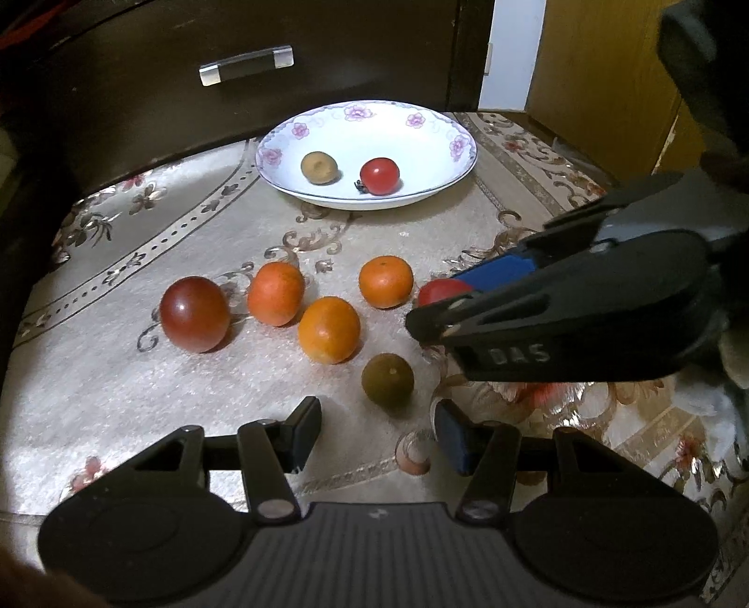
- point-to-point distance the metal handle at (246, 65)–the greenish-brown fruit at (388, 381) (mm): 300
- measured distance the small brown fruit at (319, 167) to the dark red tomato at (194, 314) (mm): 153
- the patterned cloth at (140, 398) / the wooden door at (608, 70) distance (mm): 925
- the small brown fruit at (319, 167) depth (from camera) (mm): 247
- the greenish-brown fruit at (388, 381) vs the white flowered plate at (435, 140) nearer: greenish-brown fruit
- the greenish-brown fruit at (388, 381) width estimate (mm): 26
